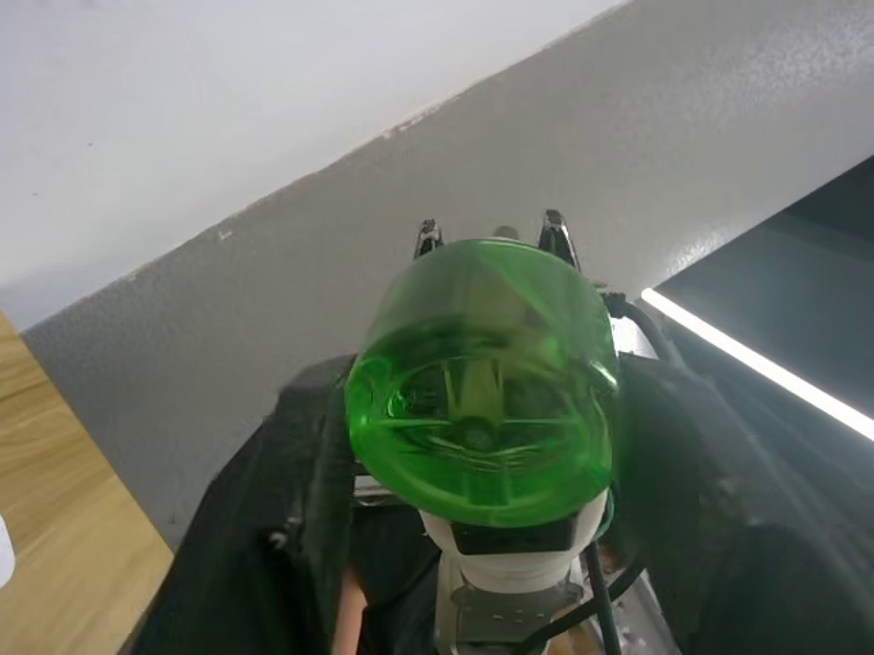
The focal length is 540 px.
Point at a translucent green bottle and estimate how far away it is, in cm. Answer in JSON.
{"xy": [481, 388], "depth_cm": 7.9}
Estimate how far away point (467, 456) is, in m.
0.084
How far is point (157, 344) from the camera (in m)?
0.688
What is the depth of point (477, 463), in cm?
8.4
